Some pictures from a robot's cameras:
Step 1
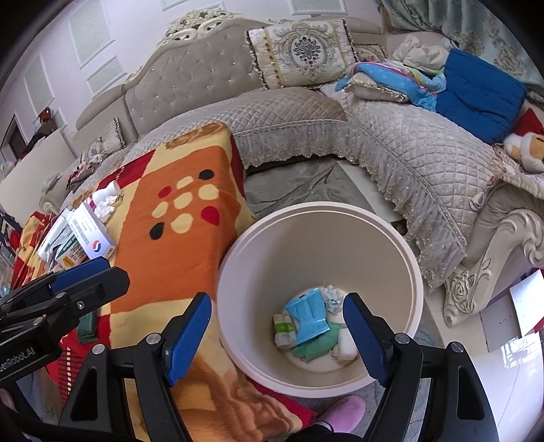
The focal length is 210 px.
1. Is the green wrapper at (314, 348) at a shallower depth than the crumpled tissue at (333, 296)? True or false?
true
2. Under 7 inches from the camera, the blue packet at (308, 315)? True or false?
false
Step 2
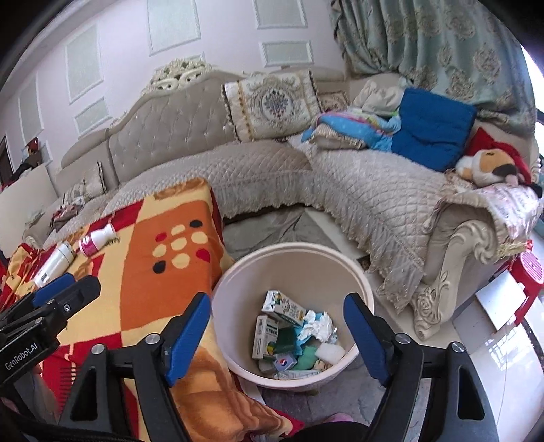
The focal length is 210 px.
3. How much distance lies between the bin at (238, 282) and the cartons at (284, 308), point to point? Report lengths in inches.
about 4.8 inches
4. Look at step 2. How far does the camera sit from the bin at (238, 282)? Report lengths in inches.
about 15.5 inches
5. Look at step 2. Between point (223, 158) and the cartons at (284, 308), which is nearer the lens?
the cartons at (284, 308)
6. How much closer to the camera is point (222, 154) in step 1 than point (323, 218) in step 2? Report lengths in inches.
31.5 inches
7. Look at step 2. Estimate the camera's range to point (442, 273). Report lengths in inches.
about 17.1 inches
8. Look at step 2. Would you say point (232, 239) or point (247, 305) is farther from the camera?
point (232, 239)
